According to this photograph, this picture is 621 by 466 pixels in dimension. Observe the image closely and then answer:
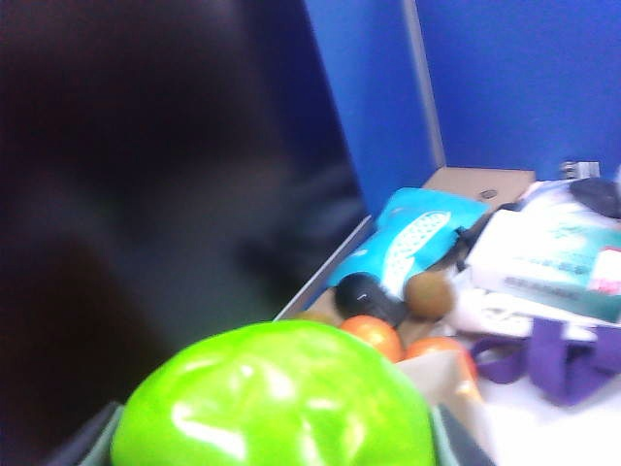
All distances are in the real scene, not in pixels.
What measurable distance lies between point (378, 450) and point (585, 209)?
1.726 ft

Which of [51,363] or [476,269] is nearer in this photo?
[51,363]

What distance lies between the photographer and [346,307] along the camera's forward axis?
20.83 inches

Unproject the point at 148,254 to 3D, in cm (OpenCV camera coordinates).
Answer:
(-12.0, 1.5, 31.2)

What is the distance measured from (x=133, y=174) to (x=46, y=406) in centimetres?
15.5

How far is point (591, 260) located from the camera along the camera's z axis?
431 millimetres

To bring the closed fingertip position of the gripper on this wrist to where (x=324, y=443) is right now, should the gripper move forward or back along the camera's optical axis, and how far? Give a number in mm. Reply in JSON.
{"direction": "back", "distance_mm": 22}

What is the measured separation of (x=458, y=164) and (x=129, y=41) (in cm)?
57.7

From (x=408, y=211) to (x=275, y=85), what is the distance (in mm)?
338

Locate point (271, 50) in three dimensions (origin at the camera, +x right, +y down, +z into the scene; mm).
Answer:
(-39, -150, 362)

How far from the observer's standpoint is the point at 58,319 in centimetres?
27.2

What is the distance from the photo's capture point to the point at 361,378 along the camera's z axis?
8.4cm

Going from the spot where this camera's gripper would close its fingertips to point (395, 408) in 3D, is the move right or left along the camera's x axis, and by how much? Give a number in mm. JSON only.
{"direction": "right", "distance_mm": 24}

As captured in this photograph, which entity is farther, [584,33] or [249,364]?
[584,33]

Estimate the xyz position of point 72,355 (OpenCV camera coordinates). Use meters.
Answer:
(-0.157, 0.077, 0.281)

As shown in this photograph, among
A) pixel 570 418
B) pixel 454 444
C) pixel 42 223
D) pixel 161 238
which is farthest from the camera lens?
pixel 570 418

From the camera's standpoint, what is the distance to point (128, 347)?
31.0 cm

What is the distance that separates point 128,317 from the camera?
0.31m

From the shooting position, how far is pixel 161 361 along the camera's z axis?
331 mm

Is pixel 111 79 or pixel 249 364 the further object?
pixel 111 79

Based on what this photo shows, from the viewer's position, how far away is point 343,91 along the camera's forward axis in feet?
1.93

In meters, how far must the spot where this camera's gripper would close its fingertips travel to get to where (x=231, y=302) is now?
0.29

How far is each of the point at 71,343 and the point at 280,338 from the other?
0.809ft

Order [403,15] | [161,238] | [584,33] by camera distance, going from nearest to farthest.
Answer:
[161,238] < [584,33] < [403,15]

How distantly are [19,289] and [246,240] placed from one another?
16.8 centimetres

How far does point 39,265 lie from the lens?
260mm

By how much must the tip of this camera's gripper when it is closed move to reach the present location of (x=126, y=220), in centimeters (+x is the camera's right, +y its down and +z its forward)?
(-11.9, -4.7, 20.1)
